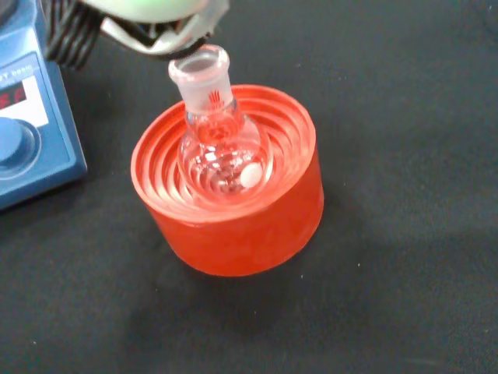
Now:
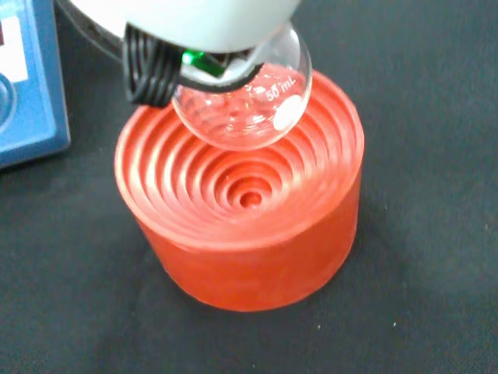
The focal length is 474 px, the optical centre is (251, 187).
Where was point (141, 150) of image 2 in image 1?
[149, 162]
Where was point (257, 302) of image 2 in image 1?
[252, 264]
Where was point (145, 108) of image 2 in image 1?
[147, 129]
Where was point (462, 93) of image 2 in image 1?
[396, 92]
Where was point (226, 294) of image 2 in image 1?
[227, 259]
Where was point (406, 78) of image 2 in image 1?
[351, 86]
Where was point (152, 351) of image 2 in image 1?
[175, 314]
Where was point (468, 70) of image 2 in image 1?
[399, 73]
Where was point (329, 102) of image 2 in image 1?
[287, 106]
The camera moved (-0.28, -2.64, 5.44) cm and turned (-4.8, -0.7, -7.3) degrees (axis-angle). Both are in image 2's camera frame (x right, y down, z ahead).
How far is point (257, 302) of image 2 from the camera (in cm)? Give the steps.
In image 1: (252, 264)
Lens distortion: small
With the camera's turn undone = (252, 264) rotated by (4.8, 0.7, 7.3) degrees = (251, 224)
Parallax in y = 224 - 302 = -78 px
Pixels from centre = 224 - 187 = 37 px
Depth = (focal length * move down - pixels from centre * move ahead) / parallax = (474 * (-2.64) - 37 * 5.44) / (-78) = (-1251.36 - 201.28) / (-78) = -1452.64 / (-78) = 18.6 cm
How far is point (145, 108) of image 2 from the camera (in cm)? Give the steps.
In image 1: (147, 129)
Lens distortion: small
With the camera's turn undone = (147, 129) rotated by (4.8, 0.7, 7.3) degrees = (162, 76)
Parallax in y = 76 - 108 = -32 px
Pixels from centre = 76 - 187 = -111 px
Depth = (focal length * move down - pixels from centre * move ahead) / parallax = (474 * (-2.64) - (-111) * 5.44) / (-32) = (-1251.36 - (-603.84)) / (-32) = -647.52 / (-32) = 20.2 cm
